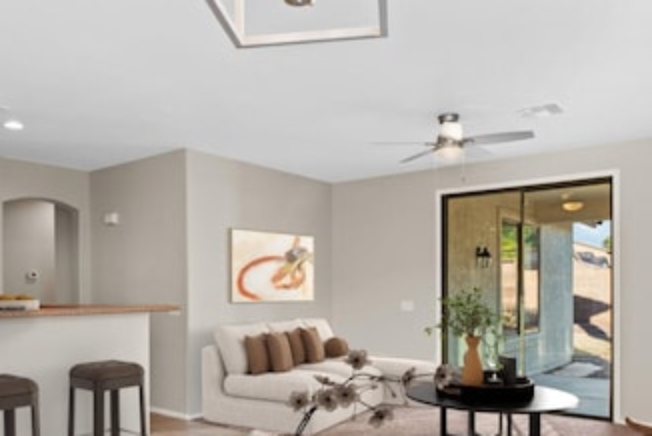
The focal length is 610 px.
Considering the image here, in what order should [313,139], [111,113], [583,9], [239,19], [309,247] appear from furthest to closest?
1. [309,247]
2. [313,139]
3. [111,113]
4. [583,9]
5. [239,19]

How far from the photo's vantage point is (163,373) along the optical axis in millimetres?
5783

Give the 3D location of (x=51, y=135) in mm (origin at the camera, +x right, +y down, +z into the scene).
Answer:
(-2412, -707, 5328)

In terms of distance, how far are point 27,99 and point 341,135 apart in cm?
251

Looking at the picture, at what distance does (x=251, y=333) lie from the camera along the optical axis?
5651 mm

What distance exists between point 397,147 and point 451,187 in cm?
116

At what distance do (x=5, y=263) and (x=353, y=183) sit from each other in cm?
426

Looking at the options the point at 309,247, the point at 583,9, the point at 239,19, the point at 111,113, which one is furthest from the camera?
the point at 309,247

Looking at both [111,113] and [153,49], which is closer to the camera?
[153,49]

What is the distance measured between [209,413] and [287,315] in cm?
168

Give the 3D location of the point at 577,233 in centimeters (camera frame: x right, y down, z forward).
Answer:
(253, 18, 628)

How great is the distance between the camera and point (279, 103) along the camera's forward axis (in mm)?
4579

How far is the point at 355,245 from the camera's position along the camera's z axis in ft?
24.4

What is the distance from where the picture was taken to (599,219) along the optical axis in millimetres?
6116

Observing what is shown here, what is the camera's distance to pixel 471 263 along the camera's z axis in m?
6.66

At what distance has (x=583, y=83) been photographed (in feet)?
13.8

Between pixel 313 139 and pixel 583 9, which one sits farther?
pixel 313 139

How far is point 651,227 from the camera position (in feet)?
18.1

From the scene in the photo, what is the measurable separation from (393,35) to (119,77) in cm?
179

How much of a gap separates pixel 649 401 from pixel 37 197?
6291 millimetres

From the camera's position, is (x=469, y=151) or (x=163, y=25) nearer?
(x=163, y=25)

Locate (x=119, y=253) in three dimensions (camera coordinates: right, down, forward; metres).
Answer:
(-2.23, 0.39, 6.41)

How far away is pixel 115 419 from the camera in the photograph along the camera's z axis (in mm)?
3687
